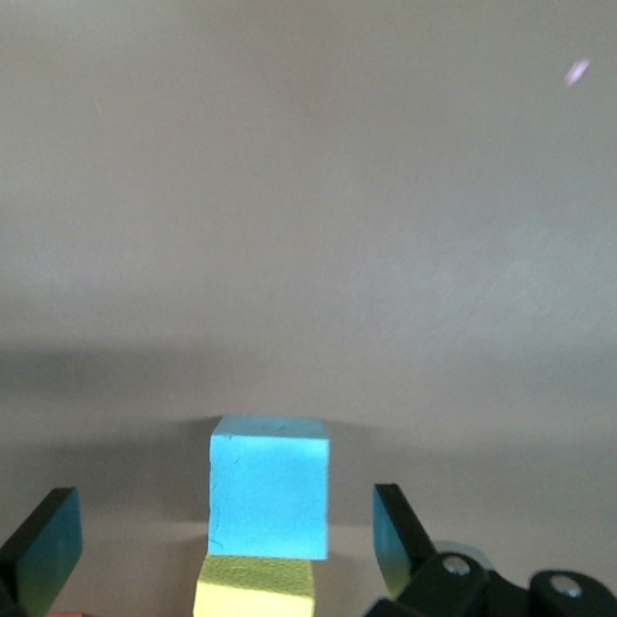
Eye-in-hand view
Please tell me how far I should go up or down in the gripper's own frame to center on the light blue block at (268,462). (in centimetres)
2.2 centimetres down
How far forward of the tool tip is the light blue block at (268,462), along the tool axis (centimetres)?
7.4 centimetres
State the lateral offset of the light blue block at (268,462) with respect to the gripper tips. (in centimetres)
1.5 centimetres right
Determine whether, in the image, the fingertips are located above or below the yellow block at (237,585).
above
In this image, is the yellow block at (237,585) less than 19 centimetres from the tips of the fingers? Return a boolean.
true
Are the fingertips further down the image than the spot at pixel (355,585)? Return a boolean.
false
